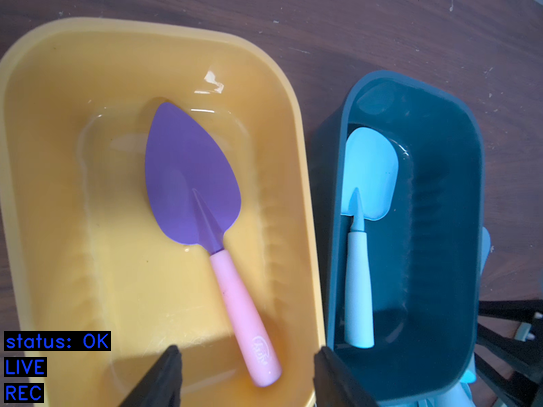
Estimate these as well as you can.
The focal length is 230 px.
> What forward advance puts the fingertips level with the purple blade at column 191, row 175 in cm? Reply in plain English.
11.4 centimetres in the pointing direction.
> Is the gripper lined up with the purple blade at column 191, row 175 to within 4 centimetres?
No.
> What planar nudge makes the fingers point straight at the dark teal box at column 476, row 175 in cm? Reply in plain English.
Move the gripper 21.8 centimetres right and 2.1 centimetres up.
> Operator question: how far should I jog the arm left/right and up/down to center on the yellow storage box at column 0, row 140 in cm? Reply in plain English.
Just 11.2 centimetres left and 6.9 centimetres up.
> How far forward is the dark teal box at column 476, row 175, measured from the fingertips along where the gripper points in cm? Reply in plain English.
14.4 centimetres in the pointing direction.
